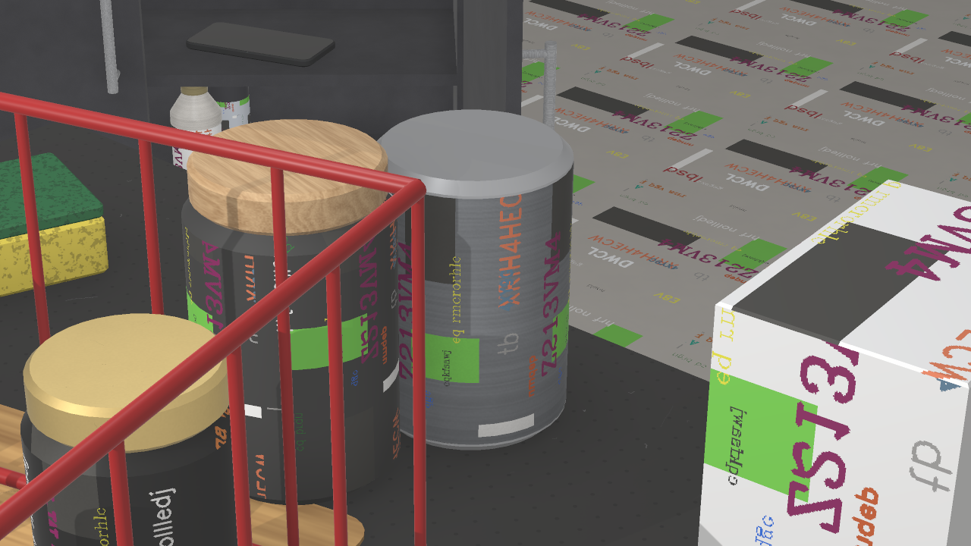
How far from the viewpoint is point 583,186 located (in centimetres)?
257.6

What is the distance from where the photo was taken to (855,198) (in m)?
2.55

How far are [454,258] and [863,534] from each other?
0.23 meters

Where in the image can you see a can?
(486, 274)

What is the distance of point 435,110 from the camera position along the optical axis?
2.28 metres

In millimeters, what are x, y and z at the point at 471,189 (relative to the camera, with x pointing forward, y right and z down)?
(659, -5, -29)

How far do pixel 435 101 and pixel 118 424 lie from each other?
6.118 ft

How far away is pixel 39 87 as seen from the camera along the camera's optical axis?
2011 millimetres

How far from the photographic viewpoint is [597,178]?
260.1 cm

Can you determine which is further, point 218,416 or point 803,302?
point 218,416

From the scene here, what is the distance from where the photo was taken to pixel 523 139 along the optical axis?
693 mm

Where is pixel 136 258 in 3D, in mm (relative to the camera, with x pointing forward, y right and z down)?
(849, -156, -6)

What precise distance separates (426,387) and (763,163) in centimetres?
200.8

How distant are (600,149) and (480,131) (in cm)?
200.4

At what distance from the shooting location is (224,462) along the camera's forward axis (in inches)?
21.79

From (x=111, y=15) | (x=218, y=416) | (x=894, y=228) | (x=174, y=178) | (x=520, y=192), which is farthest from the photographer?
(x=111, y=15)

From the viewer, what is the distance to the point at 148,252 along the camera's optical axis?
60.4cm

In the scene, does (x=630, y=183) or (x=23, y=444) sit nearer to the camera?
(x=23, y=444)
